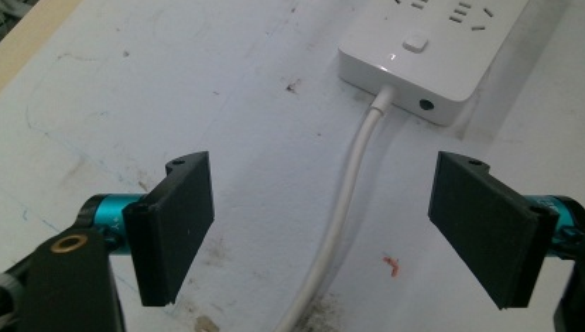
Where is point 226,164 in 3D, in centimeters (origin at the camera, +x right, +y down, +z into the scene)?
(-4.6, -0.1, 21.3)

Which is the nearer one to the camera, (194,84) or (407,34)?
(407,34)

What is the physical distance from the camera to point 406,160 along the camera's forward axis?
0.193 meters

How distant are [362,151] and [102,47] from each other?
252 millimetres

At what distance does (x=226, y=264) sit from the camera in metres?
0.189

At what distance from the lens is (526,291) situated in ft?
0.238

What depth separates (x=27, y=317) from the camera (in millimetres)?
48

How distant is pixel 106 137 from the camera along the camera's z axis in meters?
0.240

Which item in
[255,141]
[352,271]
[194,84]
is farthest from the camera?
[194,84]

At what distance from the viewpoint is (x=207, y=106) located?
234 millimetres

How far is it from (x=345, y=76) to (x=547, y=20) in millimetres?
145

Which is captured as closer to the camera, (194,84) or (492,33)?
(492,33)

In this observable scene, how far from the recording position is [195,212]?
94 mm

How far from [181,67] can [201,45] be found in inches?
0.97

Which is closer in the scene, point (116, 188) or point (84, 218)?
point (84, 218)

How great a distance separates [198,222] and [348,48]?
0.149 meters

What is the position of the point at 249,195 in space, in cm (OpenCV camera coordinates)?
(-2.8, 2.0, 20.3)

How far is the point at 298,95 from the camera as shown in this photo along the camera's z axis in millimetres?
223

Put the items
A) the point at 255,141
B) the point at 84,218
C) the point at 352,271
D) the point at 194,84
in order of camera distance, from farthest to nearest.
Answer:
the point at 194,84 → the point at 255,141 → the point at 352,271 → the point at 84,218

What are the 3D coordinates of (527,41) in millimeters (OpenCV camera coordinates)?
(161, -85, 208)

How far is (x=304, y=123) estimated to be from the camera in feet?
0.704

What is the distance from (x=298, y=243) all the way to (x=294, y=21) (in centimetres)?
17.5

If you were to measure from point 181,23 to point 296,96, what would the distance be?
5.26 inches
